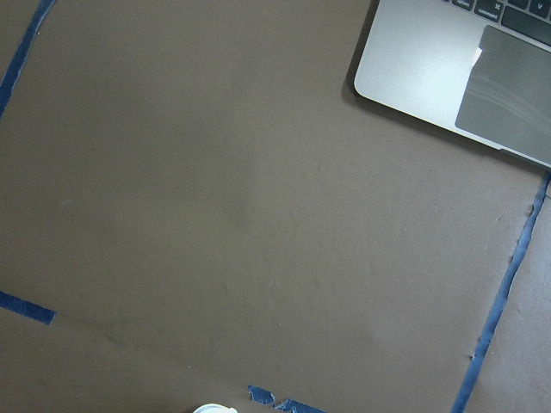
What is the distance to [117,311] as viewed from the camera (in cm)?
28.1

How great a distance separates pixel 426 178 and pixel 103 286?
0.825 ft

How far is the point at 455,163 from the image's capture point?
1.031ft

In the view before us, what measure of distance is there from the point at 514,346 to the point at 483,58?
9.04 inches

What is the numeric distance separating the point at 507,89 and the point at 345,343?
0.237 meters

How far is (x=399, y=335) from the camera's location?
0.307 metres

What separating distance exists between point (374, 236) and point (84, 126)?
225 mm

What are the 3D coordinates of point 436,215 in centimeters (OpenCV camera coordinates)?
(12.5, 0.5, 31.2)

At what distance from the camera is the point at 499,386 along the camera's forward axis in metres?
0.316

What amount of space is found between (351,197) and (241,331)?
0.422ft

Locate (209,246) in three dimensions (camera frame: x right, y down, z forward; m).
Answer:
(-0.048, 0.027, 0.290)

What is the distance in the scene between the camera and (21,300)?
273 millimetres

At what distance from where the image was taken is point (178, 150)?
0.944ft

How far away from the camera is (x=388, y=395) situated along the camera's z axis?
0.305 metres

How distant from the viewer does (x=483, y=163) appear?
31.7 cm

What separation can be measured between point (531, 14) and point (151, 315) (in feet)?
1.237

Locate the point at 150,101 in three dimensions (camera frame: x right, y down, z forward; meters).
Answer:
(-0.090, -0.077, 0.286)

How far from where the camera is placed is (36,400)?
273 mm

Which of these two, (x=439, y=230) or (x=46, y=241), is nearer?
(x=46, y=241)

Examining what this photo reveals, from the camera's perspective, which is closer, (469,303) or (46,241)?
(46,241)
